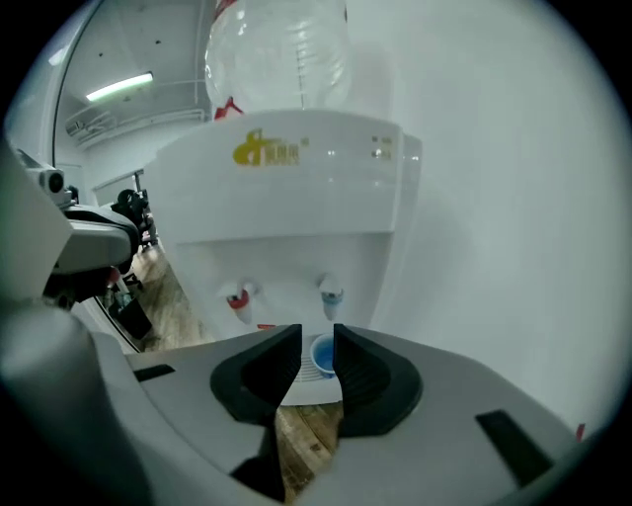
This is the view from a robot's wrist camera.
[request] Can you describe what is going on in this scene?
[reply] A gripper with two dark fingers is positioned in front of a water dispenser, with a small cup between the fingertips. The dispenser stands by a plain wall in an indoor space. Other equipment and a wood-look floor can be seen off to the left.
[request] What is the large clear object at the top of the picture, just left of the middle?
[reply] It is a large clear plastic water bottle.
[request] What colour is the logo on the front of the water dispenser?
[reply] The logo is yellow.
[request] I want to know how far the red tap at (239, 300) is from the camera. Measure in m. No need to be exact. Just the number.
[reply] 0.19
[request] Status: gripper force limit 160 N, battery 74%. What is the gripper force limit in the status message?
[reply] 160 N
